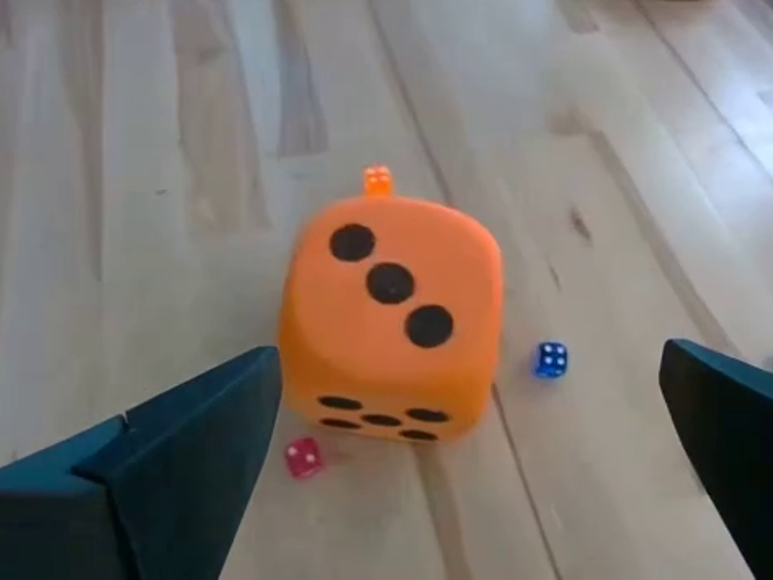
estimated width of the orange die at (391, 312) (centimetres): 8
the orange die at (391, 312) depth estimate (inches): 7
